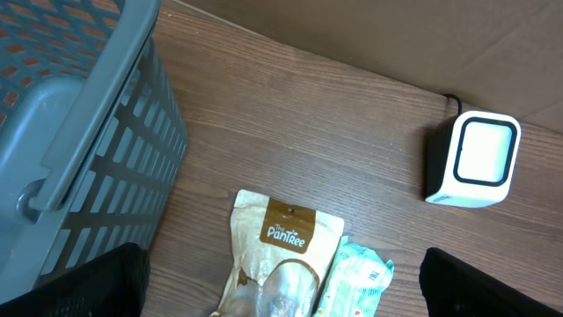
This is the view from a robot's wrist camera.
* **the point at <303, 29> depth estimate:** 43 centimetres.
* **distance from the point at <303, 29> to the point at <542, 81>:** 33 centimetres.
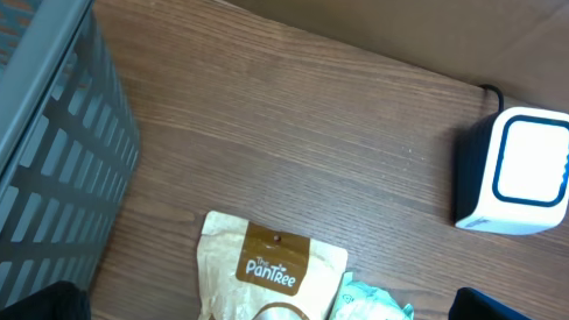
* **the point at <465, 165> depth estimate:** 42 centimetres.
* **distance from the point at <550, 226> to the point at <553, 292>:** 9 centimetres.
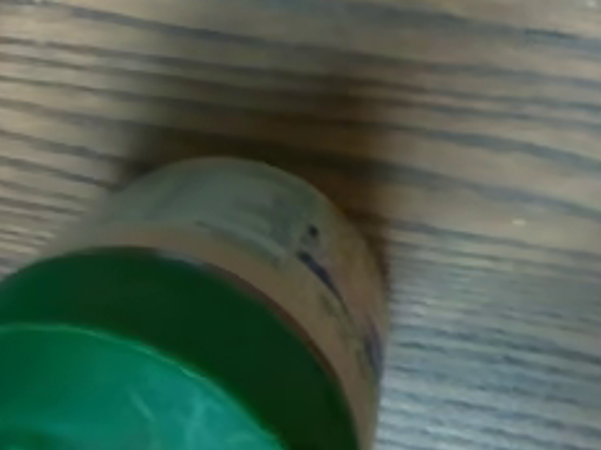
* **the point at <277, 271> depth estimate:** 12 centimetres.
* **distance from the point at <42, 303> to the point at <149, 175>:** 8 centimetres.
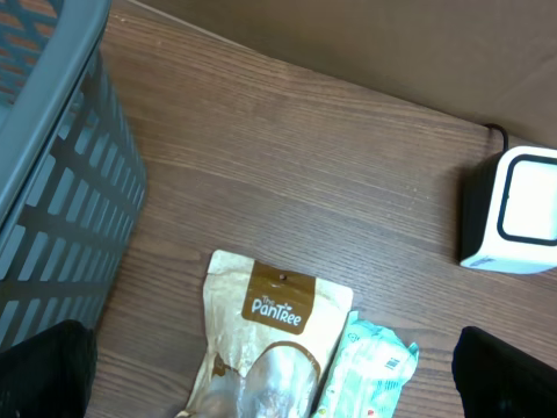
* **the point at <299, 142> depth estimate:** 45 centimetres.
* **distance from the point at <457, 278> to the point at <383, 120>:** 20 centimetres.
